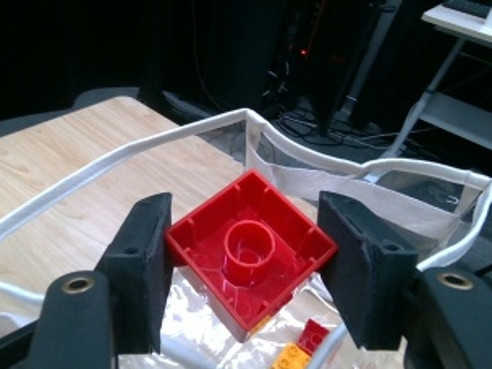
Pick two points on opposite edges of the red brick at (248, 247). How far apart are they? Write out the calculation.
Actual size ≈ 3.3 cm
Endpoints: (209, 201), (291, 297)
Size in pixels = √((291 - 209)² + (297 - 201)²) = 126 px
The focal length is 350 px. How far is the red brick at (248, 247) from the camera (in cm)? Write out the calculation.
Depth = focal length · actual size / size in pixels = 350 · 3.3 / 126 = 9.2 cm
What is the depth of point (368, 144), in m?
1.914
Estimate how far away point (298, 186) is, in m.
0.287
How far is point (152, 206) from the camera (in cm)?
9.5
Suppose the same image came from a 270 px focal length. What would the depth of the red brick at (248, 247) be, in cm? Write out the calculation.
Depth = focal length · actual size / size in pixels = 270 · 3.3 / 126 = 7.1 cm
